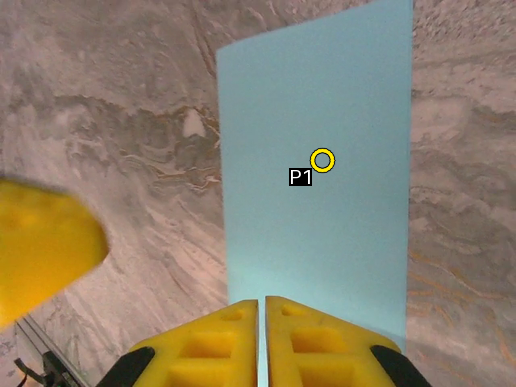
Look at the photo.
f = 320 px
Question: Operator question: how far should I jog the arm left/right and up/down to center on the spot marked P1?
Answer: right 28 millimetres / up 25 millimetres

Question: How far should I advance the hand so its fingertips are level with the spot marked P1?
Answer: 65 millimetres

